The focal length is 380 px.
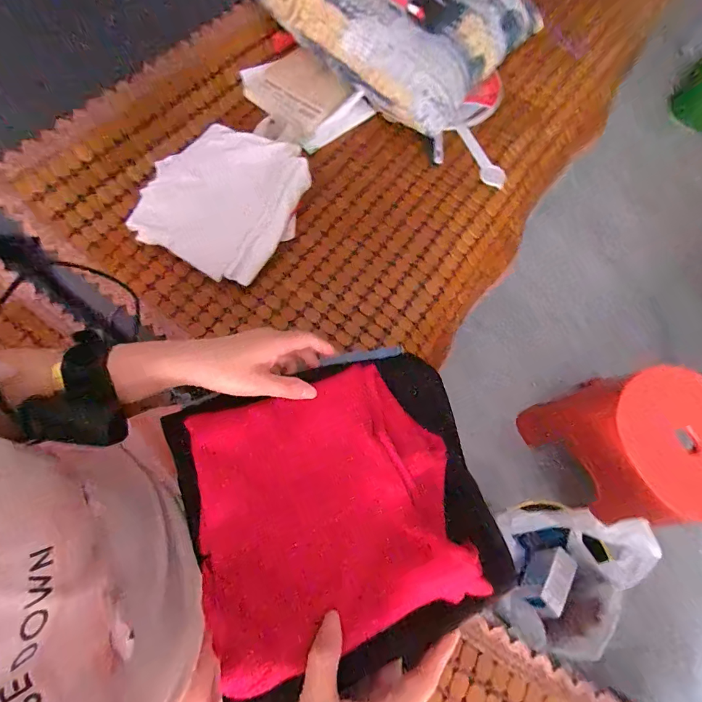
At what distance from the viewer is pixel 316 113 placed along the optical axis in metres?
0.638

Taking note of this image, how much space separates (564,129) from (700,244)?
51.3 centimetres

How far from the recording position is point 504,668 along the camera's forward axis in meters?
0.421

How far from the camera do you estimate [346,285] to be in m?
0.563

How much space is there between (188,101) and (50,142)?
22.9cm

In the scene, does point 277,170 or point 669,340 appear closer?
point 277,170

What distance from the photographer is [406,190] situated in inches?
24.42

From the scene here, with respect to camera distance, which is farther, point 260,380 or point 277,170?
point 277,170

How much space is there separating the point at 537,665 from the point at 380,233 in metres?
0.586

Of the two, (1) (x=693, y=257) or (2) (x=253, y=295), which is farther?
(1) (x=693, y=257)

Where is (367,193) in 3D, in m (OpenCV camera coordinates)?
(0.027, -0.258, 0.621)

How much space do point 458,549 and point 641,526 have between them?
44.0 cm

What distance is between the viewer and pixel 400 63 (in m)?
0.575

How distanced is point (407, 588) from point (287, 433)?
0.155 m

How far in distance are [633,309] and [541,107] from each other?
0.563 meters

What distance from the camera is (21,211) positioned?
0.522 metres

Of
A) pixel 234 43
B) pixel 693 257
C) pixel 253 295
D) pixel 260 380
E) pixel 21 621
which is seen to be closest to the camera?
pixel 21 621

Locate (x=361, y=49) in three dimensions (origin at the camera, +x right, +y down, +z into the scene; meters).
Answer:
(0.017, -0.466, 0.584)

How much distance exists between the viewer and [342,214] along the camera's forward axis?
604 mm

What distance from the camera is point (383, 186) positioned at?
624mm

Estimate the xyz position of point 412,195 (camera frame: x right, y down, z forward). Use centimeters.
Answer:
(10.0, -25.4, 61.8)

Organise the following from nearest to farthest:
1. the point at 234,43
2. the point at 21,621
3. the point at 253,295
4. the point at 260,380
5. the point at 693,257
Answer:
the point at 21,621
the point at 260,380
the point at 253,295
the point at 234,43
the point at 693,257

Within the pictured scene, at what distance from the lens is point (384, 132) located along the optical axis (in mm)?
652
